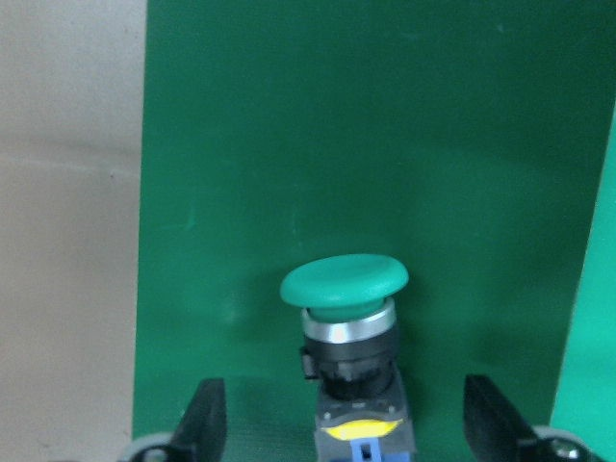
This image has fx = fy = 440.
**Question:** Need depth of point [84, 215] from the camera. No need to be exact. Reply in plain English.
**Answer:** Point [84, 215] sits 9 inches from the camera.

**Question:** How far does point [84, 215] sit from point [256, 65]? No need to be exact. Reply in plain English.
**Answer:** The direct distance between point [256, 65] and point [84, 215] works out to 5 inches.

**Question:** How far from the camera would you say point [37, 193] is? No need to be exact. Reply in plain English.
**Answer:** The estimated depth of point [37, 193] from the camera is 9 inches.

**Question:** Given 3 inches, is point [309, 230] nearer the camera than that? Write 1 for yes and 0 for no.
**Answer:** 0

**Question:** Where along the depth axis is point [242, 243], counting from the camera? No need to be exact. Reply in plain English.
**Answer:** The range from the camera to point [242, 243] is 6 inches.

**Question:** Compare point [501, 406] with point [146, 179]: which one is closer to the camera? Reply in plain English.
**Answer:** When point [501, 406] and point [146, 179] are compared by distance to the camera, the closer is point [501, 406].

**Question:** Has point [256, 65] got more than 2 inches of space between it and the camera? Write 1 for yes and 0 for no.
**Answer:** 1

